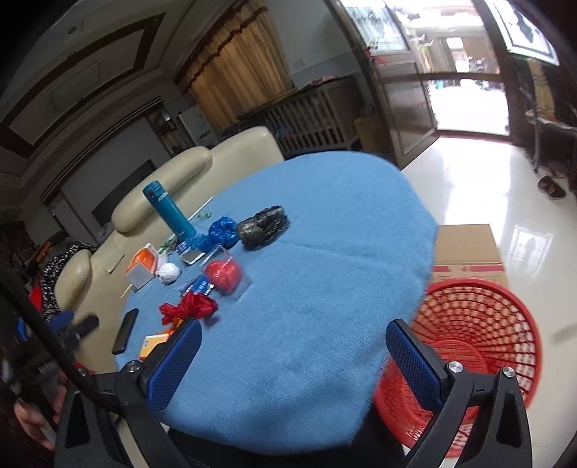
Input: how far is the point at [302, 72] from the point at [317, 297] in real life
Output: Approx. 3.01 m
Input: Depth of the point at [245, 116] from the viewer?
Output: Approx. 2.33 m
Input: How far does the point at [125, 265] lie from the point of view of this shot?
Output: Approx. 0.74 m
